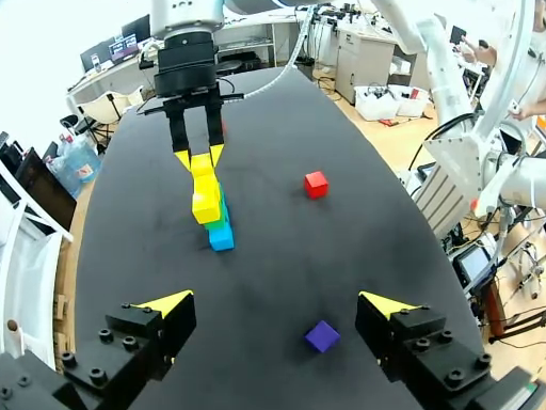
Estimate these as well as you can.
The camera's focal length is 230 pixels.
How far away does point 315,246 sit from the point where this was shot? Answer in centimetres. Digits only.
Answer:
33
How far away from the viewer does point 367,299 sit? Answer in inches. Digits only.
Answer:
4
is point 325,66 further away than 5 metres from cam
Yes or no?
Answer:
no
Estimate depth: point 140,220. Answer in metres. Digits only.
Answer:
0.38
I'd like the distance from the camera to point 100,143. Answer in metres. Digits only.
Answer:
1.86
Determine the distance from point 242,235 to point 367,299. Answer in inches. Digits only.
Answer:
11
